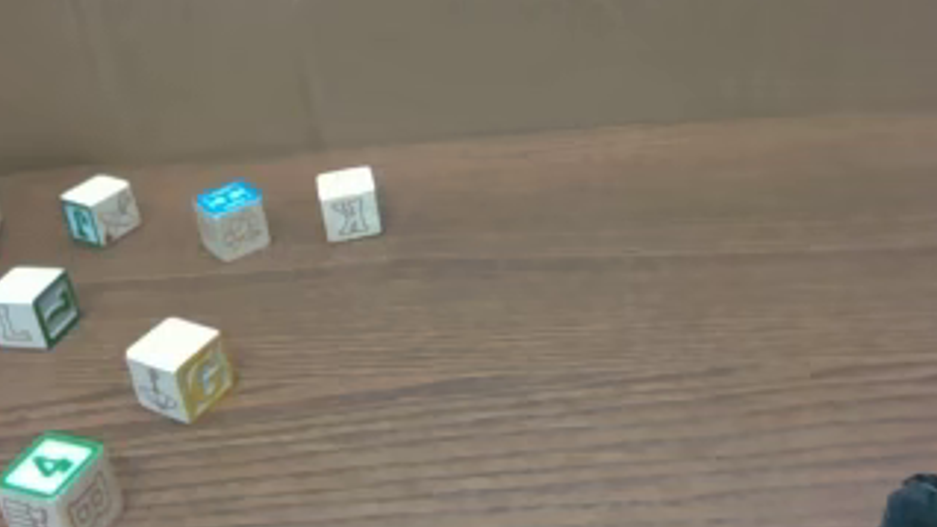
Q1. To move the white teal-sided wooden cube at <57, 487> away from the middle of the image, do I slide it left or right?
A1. Left

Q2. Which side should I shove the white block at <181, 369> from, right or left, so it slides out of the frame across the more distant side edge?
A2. Left

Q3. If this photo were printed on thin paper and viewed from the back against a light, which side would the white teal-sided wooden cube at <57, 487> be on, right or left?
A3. Right

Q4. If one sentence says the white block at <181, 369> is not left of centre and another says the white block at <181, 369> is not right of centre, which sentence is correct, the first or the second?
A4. The second

